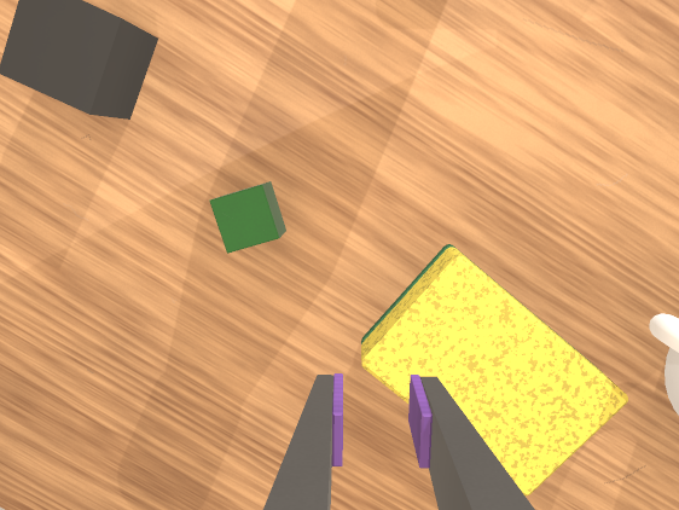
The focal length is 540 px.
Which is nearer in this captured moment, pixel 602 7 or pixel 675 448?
pixel 602 7

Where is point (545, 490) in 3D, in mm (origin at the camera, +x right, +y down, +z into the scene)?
(99, 113, 260)

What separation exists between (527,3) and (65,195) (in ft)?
0.695

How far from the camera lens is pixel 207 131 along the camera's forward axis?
233 mm

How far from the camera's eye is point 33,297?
0.251 metres

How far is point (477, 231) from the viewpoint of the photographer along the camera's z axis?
237mm

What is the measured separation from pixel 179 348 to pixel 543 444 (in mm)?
165

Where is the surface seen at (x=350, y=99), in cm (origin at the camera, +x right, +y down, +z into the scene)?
(0.5, -6.5, 22.8)

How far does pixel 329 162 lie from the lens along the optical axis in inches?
9.19

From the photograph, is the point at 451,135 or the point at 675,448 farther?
the point at 675,448

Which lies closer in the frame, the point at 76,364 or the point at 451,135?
the point at 451,135

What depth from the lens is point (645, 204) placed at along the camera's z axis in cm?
23.2

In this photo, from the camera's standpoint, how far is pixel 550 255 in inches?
9.36

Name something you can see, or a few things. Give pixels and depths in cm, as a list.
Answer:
- cube (248, 216): 21.6 cm
- block (76, 52): 19.4 cm
- sponge (492, 366): 21.8 cm

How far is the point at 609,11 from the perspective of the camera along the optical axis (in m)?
0.218

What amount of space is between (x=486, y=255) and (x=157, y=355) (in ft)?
0.519

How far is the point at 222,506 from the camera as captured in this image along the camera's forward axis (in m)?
0.268

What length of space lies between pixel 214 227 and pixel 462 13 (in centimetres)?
13.7
